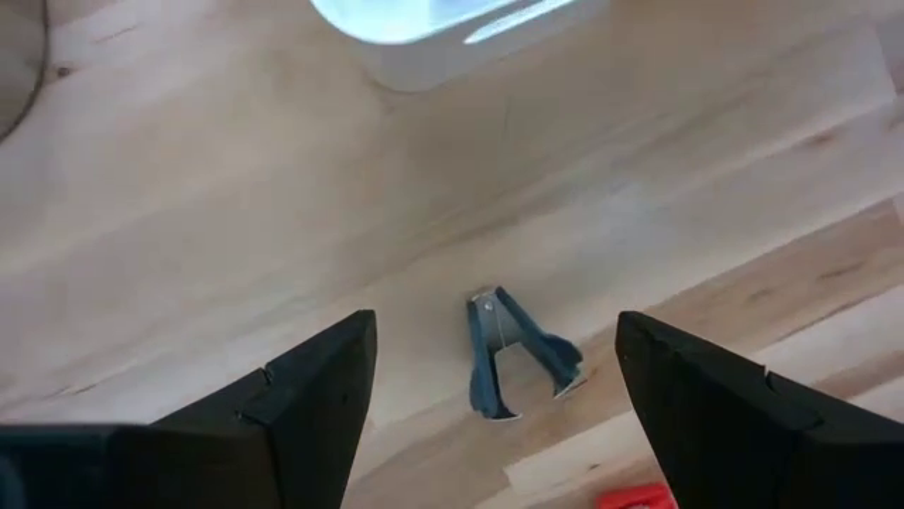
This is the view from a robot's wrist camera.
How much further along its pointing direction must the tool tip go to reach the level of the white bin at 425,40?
The white bin at 425,40: 48 millimeters.
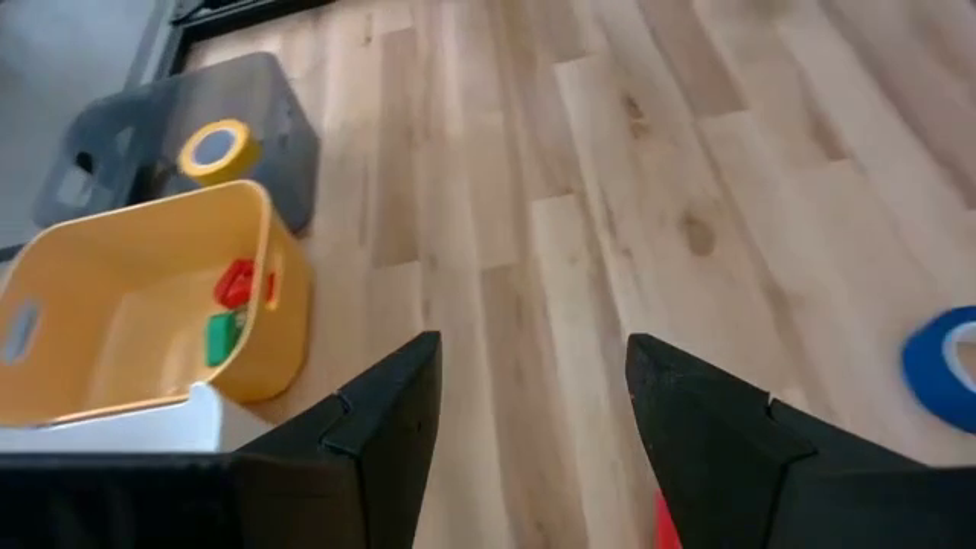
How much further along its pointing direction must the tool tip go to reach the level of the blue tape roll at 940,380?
The blue tape roll at 940,380: 123 millimeters.
